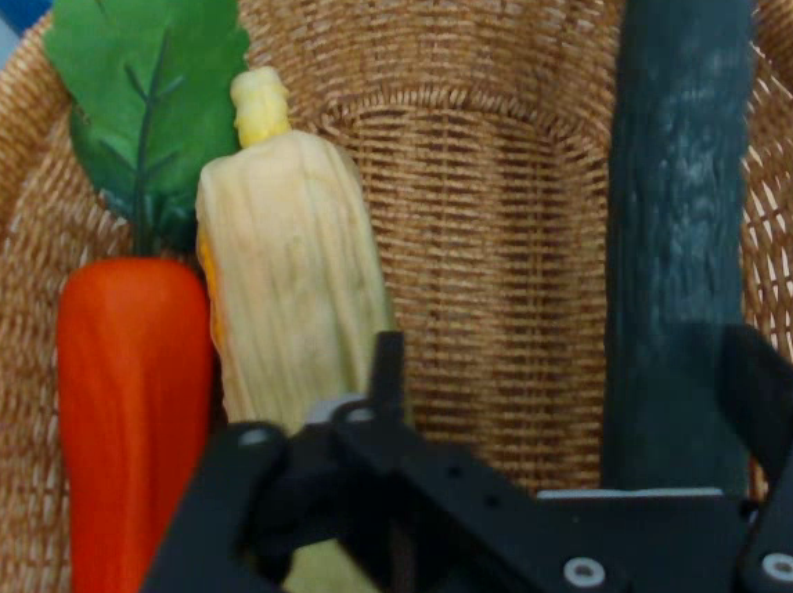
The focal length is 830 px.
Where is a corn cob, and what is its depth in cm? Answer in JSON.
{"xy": [287, 296], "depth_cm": 23.0}
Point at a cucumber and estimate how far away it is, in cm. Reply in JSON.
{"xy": [674, 213], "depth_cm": 17.8}
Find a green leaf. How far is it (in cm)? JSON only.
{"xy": [141, 73], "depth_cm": 24.2}
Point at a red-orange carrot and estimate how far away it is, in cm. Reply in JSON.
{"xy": [130, 407], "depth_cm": 23.4}
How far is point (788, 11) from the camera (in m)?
0.237
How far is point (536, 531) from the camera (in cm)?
10.1
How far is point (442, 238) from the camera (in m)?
0.290
